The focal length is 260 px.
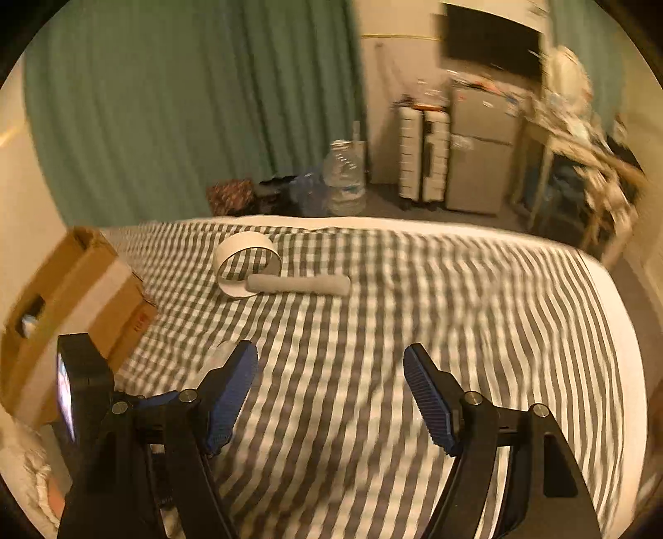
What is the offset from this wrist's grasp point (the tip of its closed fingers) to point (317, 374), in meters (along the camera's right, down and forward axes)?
(-0.014, 0.052, 0.093)

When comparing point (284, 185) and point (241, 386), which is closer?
point (241, 386)

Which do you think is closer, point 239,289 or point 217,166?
point 239,289

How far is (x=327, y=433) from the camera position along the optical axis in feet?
0.601

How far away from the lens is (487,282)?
23.7 centimetres

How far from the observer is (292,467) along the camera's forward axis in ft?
0.537

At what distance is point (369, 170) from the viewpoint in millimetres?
1760

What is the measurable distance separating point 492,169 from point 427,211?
0.498 metres

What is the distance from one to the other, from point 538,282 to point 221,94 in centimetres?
192.6

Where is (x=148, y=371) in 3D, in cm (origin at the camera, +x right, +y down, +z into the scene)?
(-21.9, 11.3, 23.3)

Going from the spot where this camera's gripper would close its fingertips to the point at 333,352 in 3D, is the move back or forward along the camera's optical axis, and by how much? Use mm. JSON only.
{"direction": "forward", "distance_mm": 105}

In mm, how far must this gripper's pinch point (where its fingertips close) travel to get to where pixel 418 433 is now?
120

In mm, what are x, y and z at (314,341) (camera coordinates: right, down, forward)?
(-17, 62, 244)

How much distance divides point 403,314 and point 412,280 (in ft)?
0.123

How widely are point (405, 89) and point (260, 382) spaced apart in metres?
1.776

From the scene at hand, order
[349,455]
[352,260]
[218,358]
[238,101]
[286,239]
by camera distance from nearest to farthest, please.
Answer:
[349,455], [218,358], [352,260], [286,239], [238,101]

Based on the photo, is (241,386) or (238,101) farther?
(238,101)

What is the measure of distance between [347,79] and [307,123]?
1.498 ft

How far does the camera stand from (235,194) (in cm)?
156.7

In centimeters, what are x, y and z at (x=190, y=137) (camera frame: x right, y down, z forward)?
(-82.0, -81.6, 115.8)

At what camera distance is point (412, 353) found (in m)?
0.103

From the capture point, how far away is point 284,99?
1.525 m

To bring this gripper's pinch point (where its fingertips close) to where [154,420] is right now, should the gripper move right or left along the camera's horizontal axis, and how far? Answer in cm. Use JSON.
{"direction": "left", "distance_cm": 6.0}

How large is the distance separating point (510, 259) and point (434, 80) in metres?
1.595

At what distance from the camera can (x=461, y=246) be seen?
0.900 ft

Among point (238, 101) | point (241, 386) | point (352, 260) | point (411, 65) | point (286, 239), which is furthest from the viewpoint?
point (238, 101)

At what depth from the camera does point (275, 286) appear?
287 millimetres
